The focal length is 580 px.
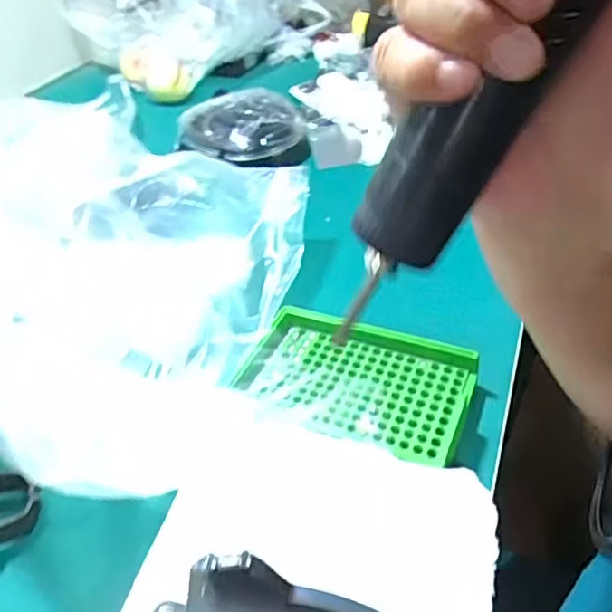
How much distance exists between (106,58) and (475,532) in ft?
3.05

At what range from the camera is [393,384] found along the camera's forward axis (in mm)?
357

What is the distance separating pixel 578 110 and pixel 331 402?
224 millimetres

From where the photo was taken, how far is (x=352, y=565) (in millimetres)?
280

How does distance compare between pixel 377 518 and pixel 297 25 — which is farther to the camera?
pixel 297 25

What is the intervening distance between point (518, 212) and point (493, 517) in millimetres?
161

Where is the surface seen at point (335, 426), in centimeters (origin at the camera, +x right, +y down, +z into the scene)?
(1.7, 7.0, 33.6)

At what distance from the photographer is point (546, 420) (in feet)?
1.63

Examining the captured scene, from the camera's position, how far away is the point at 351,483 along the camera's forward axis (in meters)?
0.30

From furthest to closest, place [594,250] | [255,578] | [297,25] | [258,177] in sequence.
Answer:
[297,25]
[258,177]
[255,578]
[594,250]

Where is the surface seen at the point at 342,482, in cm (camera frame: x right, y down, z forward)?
(1.9, 9.1, 29.8)

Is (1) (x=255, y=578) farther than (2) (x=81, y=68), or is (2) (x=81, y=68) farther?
(2) (x=81, y=68)

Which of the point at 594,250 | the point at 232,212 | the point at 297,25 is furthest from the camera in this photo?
the point at 297,25

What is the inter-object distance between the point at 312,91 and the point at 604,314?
2.025ft

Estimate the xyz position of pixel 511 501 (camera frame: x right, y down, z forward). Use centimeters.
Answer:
(18.5, 17.5, 51.6)

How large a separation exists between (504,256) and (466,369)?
5.99 inches

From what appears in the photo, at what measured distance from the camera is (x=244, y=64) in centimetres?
88.3

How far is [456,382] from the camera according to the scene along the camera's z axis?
0.35 meters

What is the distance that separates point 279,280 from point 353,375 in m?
0.12

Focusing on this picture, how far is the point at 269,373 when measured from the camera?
0.37 m

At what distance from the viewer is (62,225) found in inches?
18.97

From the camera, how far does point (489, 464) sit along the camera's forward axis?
1.104ft

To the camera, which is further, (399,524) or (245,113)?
(245,113)
